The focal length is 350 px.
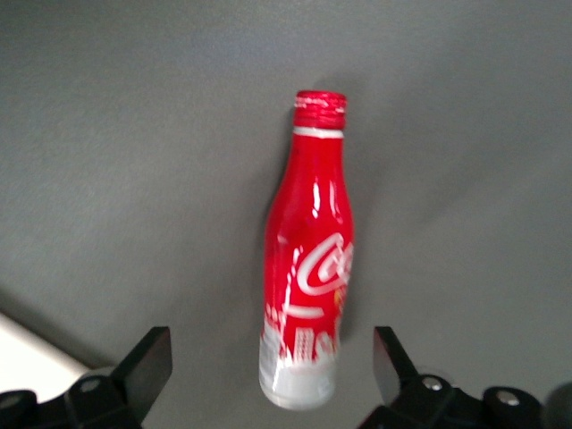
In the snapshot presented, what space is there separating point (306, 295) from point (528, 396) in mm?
111

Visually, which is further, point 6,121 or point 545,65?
point 545,65

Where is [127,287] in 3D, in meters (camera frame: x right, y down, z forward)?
(-0.108, 0.048, 0.226)

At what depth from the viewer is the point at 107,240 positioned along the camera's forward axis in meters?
0.216

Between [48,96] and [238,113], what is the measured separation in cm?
10.4

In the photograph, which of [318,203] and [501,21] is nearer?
[318,203]

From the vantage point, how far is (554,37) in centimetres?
20.9

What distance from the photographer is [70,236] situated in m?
0.212

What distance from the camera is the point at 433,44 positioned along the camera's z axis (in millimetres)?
202

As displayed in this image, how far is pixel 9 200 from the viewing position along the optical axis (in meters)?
0.202

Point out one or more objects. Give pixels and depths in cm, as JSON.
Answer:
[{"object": "coke bottle", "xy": [308, 258], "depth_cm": 17.9}, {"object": "tray", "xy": [22, 348], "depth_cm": 23.0}]

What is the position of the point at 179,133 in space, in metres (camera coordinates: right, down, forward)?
(-0.065, -0.048, 0.201)

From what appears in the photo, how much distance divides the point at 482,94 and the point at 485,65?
17mm

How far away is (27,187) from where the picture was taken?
0.658ft

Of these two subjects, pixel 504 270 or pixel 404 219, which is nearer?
pixel 404 219

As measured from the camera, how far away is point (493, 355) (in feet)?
0.921

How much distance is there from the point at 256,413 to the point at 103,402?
21.4cm

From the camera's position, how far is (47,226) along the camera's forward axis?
20.9 cm
